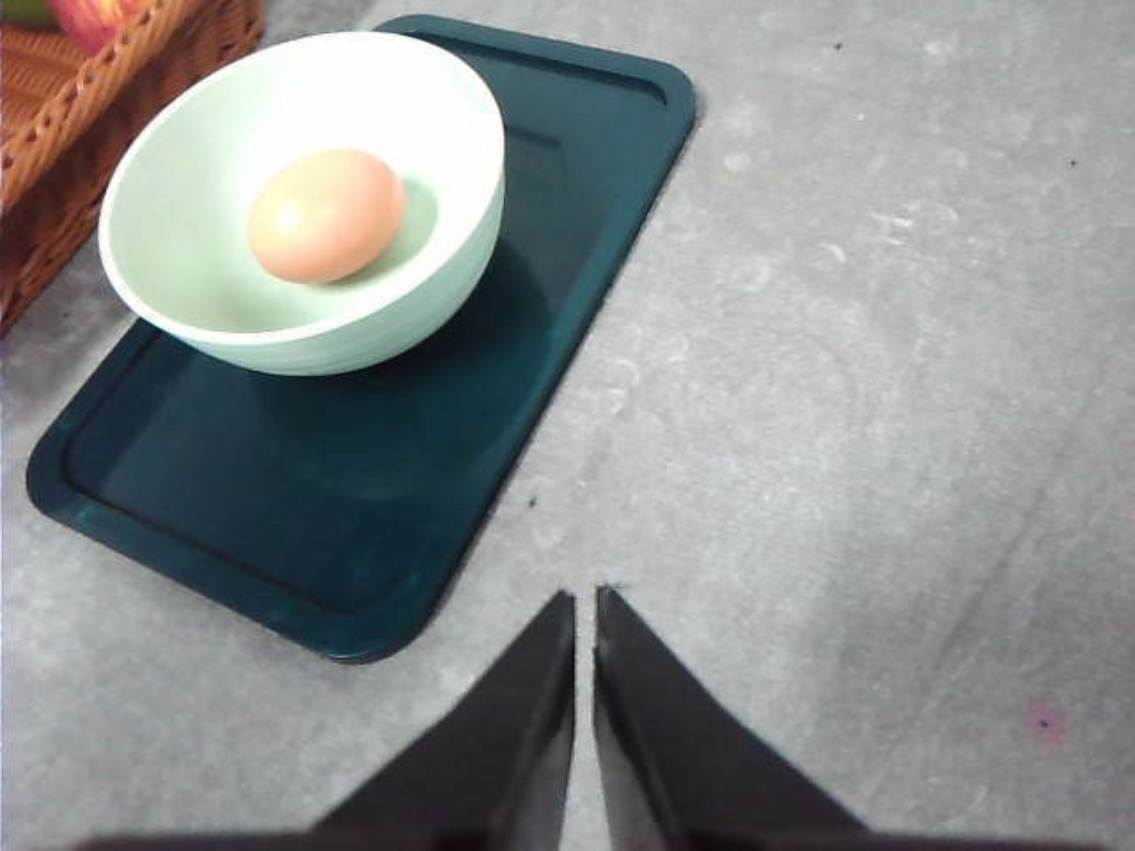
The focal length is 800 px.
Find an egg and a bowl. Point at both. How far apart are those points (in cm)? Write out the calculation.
Egg: pixel (325, 217), depth ≈ 28.0 cm
Bowl: pixel (392, 96), depth ≈ 29.7 cm
Offset across the image ≈ 5.2 cm
Depth offset = 29.7 - 28.0 = 1.7 cm
Total distance = √(offset across the image² + depth offset²) = √(5.2² + 1.7²) = 5.5 cm
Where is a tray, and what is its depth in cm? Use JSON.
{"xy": [321, 506], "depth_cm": 26.9}
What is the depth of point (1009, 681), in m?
0.223
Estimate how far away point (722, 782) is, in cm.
7.4
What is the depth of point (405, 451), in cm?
27.5
